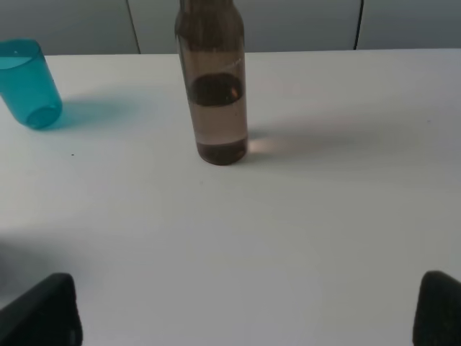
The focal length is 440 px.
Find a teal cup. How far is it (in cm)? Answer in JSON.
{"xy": [28, 83], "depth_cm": 53.0}
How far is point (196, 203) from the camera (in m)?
0.478
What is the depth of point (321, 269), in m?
0.414
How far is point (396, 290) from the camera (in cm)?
39.4
